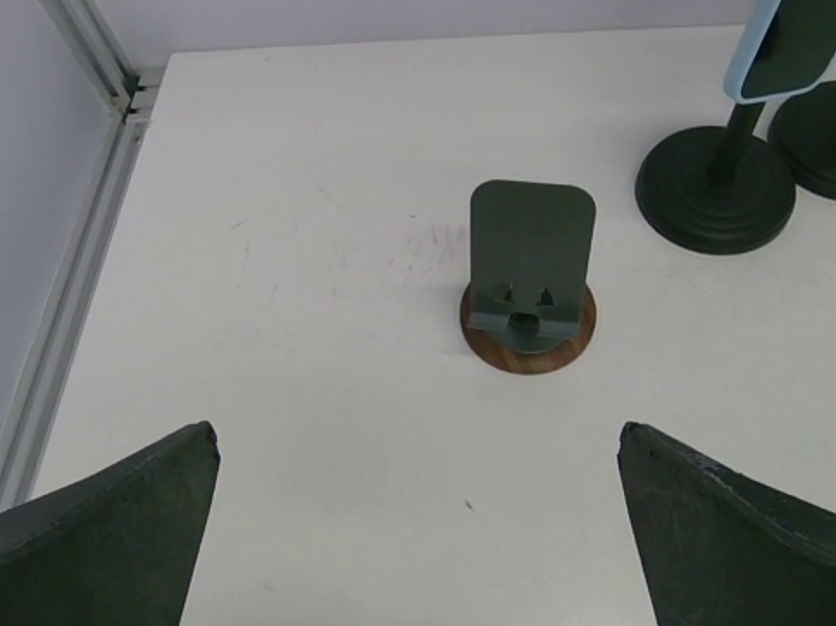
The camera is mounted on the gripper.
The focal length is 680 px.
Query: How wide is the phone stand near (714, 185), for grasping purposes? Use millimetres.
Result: 111 mm
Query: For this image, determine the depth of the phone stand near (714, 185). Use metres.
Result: 0.489 m
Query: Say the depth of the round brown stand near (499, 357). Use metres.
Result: 0.458 m
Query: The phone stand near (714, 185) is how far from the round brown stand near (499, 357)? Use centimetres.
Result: 20.6 cm
